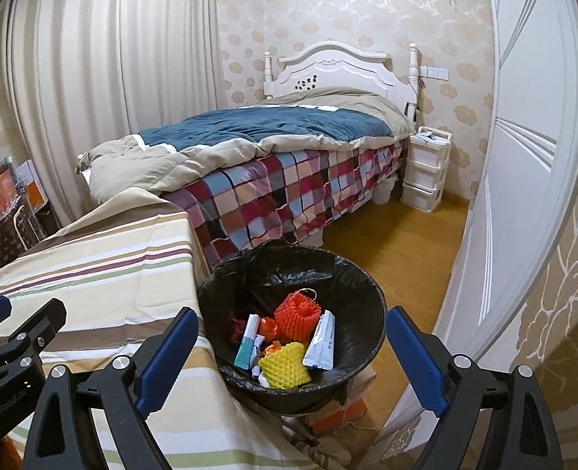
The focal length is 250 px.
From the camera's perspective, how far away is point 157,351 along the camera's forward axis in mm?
74

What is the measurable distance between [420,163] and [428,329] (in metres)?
1.146

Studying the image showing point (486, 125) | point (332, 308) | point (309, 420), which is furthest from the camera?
point (486, 125)

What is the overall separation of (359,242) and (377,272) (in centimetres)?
25.2

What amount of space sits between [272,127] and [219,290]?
1.885 ft

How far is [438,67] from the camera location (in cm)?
132.8

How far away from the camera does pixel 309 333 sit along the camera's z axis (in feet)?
1.214

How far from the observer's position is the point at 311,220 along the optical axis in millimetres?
978

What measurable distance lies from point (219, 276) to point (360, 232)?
3.971ft

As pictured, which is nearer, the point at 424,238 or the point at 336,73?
the point at 424,238

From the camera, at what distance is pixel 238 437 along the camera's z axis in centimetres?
14.1

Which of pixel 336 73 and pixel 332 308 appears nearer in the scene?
pixel 332 308

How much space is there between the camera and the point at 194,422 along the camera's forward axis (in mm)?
140

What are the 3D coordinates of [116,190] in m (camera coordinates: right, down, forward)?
(-0.411, -0.109, 0.495)

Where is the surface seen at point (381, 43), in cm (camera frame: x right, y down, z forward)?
(73.4, -155.1, 150.0)

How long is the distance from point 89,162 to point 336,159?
1208mm

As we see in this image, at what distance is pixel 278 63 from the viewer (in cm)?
218.3

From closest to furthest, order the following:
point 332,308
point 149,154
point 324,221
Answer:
point 332,308 < point 149,154 < point 324,221

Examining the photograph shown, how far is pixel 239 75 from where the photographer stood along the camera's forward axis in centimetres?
231.6

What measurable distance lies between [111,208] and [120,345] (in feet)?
1.027

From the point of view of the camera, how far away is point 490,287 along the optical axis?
0.298 m

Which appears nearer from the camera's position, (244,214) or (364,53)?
(244,214)

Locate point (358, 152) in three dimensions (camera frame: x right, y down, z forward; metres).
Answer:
(0.336, -0.398, 1.143)
